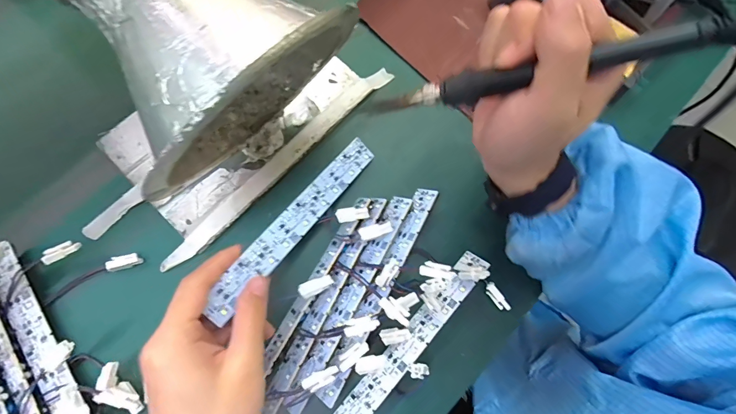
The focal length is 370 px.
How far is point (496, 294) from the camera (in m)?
0.31
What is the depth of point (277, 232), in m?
0.29
